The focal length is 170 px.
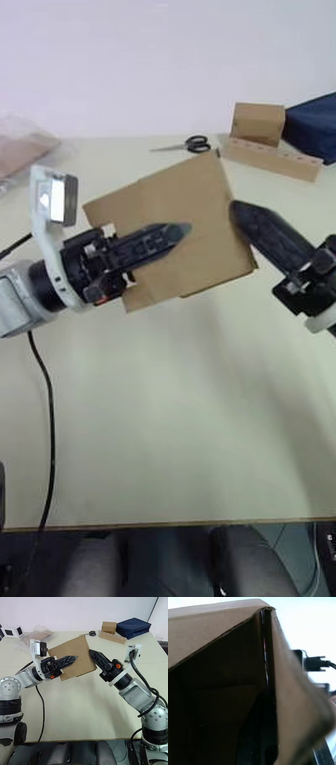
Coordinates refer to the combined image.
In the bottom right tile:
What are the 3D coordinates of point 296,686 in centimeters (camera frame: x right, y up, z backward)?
(1.5, -0.2, -5.7)

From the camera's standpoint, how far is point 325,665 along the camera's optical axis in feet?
0.705

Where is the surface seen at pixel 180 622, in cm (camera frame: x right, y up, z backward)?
(-2.4, 2.0, -5.7)

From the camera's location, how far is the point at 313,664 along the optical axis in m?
0.219

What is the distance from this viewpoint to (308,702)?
51 mm

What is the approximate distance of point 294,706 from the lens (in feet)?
0.181

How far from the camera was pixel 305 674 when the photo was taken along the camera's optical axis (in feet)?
0.194

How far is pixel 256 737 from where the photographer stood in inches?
2.46

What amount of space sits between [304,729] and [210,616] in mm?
46

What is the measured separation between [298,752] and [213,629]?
0.046 m

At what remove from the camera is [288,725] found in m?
0.056

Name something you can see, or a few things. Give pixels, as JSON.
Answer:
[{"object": "box", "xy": [205, 718]}, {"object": "cardboard wall", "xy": [291, 706]}]

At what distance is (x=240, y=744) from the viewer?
0.203 feet
